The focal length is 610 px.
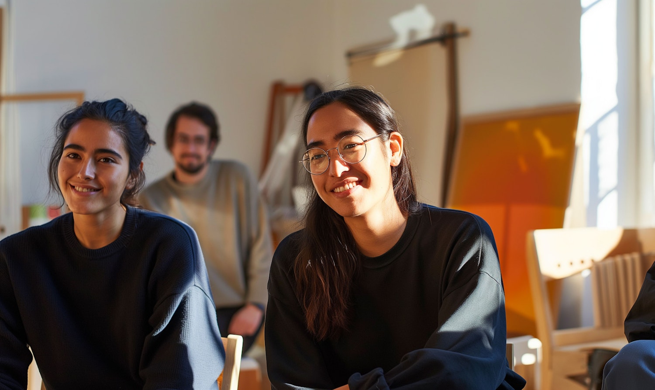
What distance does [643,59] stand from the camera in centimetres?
322

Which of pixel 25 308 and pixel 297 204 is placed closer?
pixel 25 308

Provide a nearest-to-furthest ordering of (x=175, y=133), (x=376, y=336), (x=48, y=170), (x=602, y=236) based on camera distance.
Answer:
1. (x=376, y=336)
2. (x=48, y=170)
3. (x=602, y=236)
4. (x=175, y=133)

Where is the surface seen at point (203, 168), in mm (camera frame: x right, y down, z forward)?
(-679, -146, 3340)

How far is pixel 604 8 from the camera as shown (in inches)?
131

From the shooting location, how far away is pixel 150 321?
5.42 feet

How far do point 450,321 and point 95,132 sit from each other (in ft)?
3.75

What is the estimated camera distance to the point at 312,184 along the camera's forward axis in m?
1.75

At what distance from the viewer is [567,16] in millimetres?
3492

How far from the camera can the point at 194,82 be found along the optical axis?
530 centimetres

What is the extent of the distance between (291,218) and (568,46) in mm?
2380

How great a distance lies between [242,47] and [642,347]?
4630mm

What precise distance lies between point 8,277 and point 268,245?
170 centimetres

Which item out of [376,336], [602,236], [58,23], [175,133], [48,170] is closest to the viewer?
[376,336]

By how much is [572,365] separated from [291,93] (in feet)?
12.5

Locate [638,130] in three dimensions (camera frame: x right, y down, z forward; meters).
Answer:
(1.66, -0.35, 3.27)

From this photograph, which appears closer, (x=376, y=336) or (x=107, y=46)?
(x=376, y=336)

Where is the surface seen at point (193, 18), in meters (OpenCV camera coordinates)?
(-1.17, -1.53, 5.33)

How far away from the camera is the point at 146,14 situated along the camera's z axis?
5.16 m

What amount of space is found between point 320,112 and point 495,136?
2536 mm

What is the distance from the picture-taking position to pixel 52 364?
1.70 m

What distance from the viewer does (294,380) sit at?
58.5 inches

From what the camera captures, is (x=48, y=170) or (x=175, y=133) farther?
(x=175, y=133)
